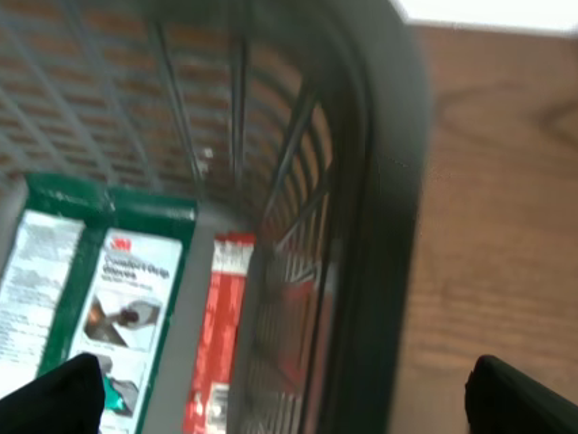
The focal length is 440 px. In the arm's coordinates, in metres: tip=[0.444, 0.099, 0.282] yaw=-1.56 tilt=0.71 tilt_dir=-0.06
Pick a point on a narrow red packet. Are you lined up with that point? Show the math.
Narrow red packet: at (204, 425)
Going straight down, the gripper lands at: (257, 347)
Error right in the picture ≈ -0.040 m
Error up in the picture ≈ -0.057 m
Picture right, in the arm's axes = (cos(yaw), sin(yaw)) = (cos(-1.56), sin(-1.56)) = (0.011, -1.000)
Picture up, in the arm's axes = (-sin(yaw), cos(yaw)) = (1.000, 0.011)
Move = error right * picture right + error up * picture up = -0.040 * (0.011, -1.000) + (-0.057) * (1.000, 0.011) = (-0.057, 0.039) m
Goal = tip + move = (0.444, 0.099) + (-0.057, 0.039) = (0.387, 0.138) m
Distance to move = sqrt((-0.057)^2 + 0.039^2) = 0.069 m
Lined up (within 0.02 m)? 0.069 >= 0.02, so no
